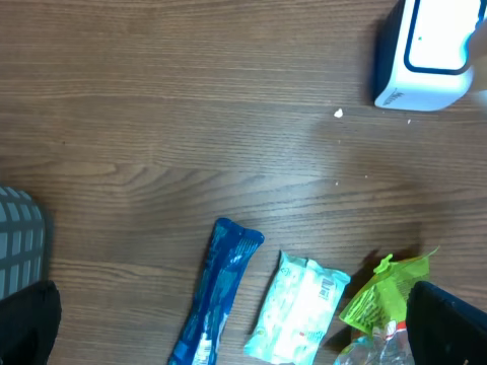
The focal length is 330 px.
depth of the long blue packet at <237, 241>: 0.377 m
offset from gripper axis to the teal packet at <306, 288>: 0.088 m right, 0.199 m down
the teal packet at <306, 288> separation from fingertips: 0.304 m
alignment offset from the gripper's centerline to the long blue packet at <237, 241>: 0.010 m right, 0.154 m down
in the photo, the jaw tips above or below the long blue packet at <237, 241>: below
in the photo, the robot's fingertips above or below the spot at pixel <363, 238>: below
